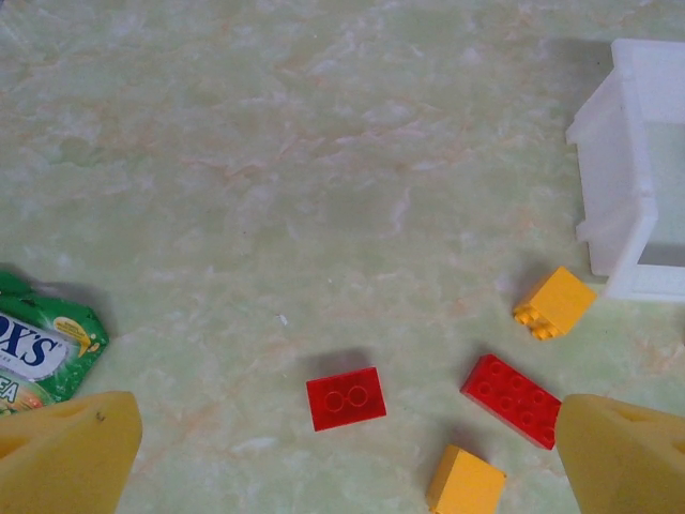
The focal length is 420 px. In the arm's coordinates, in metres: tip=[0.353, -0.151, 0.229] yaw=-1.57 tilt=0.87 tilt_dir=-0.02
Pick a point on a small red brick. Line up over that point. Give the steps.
Small red brick: at (346, 397)
Spot straight below the gripper: (337, 404)
Gap right in the image ≈ 0.006 m
Gap up in the image ≈ 0.005 m
Image right, in the arm's axes = (cos(yaw), sin(yaw)) = (cos(-1.57), sin(-1.57)) = (0.001, -1.000)
Image up, in the arm's axes = (-sin(yaw), cos(yaw)) = (1.000, 0.001)
Move = gap right * image right + gap up * image up = 0.006 * (0.001, -1.000) + 0.005 * (1.000, 0.001) = (0.005, -0.006) m
Target = tip + move = (0.353, -0.151) + (0.005, -0.006) = (0.358, -0.157) m
Length of the move = sqrt(0.005^2 + (-0.006)^2) = 0.008 m
Lined up to begin with (within 0.02 m)? 0.008 < 0.02, so yes
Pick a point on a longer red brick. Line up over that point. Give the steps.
Longer red brick: at (511, 399)
Spot straight below the gripper: (337, 404)
Gap right in the image ≈ 0.115 m
Gap up in the image ≈ 0.005 m
Image right, in the arm's axes = (cos(yaw), sin(yaw)) = (cos(-1.57), sin(-1.57)) = (0.001, -1.000)
Image up, in the arm's axes = (-sin(yaw), cos(yaw)) = (1.000, 0.001)
Move = gap right * image right + gap up * image up = 0.115 * (0.001, -1.000) + 0.005 * (1.000, 0.001) = (0.005, -0.115) m
Target = tip + move = (0.353, -0.151) + (0.005, -0.115) = (0.358, -0.266) m
Length of the move = sqrt(0.005^2 + (-0.115)^2) = 0.115 m
Lined up to begin with (within 0.02 m)? 0.115 >= 0.02, so no
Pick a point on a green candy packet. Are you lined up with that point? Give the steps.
Green candy packet: at (37, 353)
Spot straight below the gripper: (337, 404)
Gap right in the image ≈ -0.205 m
Gap up in the image ≈ 0.028 m
Image right, in the arm's axes = (cos(yaw), sin(yaw)) = (cos(-1.57), sin(-1.57)) = (0.001, -1.000)
Image up, in the arm's axes = (-sin(yaw), cos(yaw)) = (1.000, 0.001)
Move = gap right * image right + gap up * image up = -0.205 * (0.001, -1.000) + 0.028 * (1.000, 0.001) = (0.028, 0.205) m
Target = tip + move = (0.353, -0.151) + (0.028, 0.205) = (0.381, 0.054) m
Length of the move = sqrt(0.028^2 + 0.205^2) = 0.207 m
Lined up (within 0.02 m)? 0.207 >= 0.02, so no
